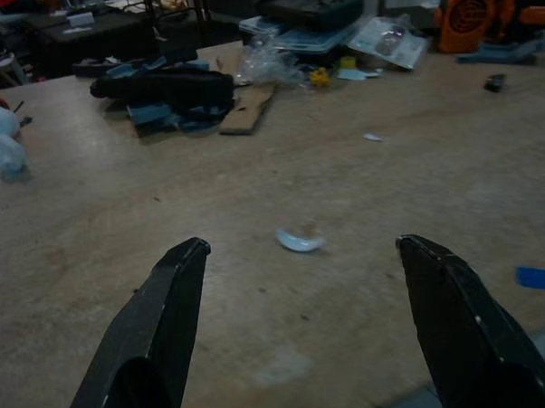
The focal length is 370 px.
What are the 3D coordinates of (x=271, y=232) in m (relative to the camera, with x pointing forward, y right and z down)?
(0.288, -0.001, 0.022)

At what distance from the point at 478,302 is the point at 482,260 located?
0.645 ft

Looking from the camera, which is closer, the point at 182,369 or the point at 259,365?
the point at 182,369

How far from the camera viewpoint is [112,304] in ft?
0.825

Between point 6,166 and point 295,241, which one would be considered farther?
point 6,166

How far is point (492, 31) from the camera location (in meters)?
0.570

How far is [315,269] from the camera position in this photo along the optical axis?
10.04 inches

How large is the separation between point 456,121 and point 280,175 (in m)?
0.205

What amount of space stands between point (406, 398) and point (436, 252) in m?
0.128

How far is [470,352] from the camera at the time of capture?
0.072 metres

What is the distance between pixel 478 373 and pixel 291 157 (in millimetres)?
309

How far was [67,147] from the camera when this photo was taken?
441 millimetres

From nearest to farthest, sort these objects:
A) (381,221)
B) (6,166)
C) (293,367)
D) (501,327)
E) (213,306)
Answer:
1. (501,327)
2. (293,367)
3. (213,306)
4. (381,221)
5. (6,166)

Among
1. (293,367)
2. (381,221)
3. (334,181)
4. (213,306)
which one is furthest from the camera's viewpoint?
(334,181)

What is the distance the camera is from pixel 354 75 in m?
0.511

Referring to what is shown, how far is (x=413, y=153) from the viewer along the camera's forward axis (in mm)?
353

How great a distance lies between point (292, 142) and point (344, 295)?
20.1cm

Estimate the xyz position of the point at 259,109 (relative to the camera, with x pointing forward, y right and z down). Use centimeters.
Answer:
(44.3, -1.5, -11.3)

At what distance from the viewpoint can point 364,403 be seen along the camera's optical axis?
18.5 cm

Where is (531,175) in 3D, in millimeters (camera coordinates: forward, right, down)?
(309, 220, -25)

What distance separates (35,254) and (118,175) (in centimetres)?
11.2

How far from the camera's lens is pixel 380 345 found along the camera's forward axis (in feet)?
0.680

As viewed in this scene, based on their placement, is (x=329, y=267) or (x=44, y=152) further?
(x=44, y=152)
